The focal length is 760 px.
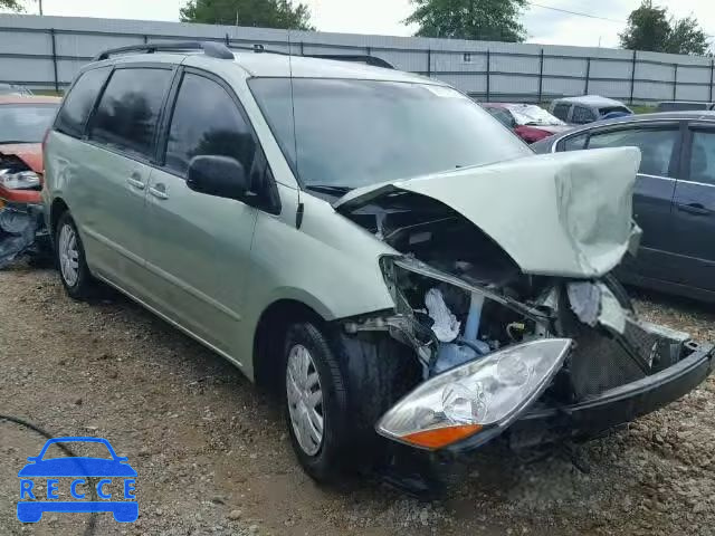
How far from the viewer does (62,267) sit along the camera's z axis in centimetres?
581

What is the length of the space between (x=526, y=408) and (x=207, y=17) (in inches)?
1770

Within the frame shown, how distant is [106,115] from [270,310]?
241 cm

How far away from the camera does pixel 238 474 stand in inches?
134

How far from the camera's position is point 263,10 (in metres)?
36.9

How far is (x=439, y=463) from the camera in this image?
8.52 ft

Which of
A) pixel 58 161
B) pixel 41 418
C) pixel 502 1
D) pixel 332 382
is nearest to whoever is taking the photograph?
pixel 332 382

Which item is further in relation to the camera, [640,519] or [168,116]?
[168,116]

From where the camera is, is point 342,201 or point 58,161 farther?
point 58,161

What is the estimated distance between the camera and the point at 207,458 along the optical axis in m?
3.52

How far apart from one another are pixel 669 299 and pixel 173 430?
13.5 ft

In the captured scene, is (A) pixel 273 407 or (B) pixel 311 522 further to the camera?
(A) pixel 273 407

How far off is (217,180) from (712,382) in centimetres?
304

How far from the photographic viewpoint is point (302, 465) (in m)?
3.29

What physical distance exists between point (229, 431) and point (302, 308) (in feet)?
3.07

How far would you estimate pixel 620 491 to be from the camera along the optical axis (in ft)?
10.6

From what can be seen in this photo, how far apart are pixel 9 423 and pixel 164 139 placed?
171 cm

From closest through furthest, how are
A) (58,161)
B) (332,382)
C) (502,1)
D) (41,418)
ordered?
(332,382)
(41,418)
(58,161)
(502,1)

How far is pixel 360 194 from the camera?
10.4ft

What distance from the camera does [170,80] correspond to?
14.4 feet

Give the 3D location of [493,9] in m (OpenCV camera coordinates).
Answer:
(8.46, -16.12, 47.53)

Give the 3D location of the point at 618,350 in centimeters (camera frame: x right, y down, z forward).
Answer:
(106, 34, 311)

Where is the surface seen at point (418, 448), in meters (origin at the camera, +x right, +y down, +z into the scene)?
(0.21, 0.62, 2.61)
